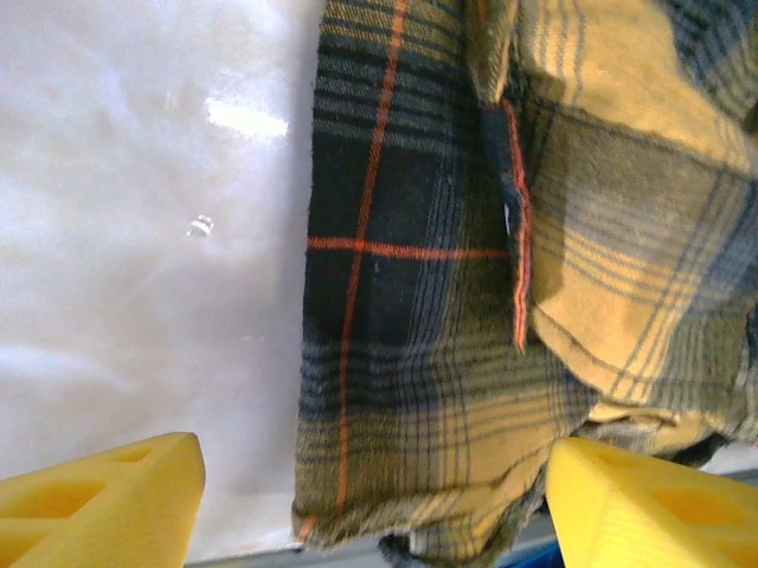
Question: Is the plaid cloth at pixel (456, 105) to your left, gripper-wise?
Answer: no

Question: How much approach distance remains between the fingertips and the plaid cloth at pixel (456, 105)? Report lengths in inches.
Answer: approximately 1.4 inches

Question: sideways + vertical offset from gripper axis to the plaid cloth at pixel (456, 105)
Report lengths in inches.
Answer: 0.7 inches to the right, 2.5 inches up

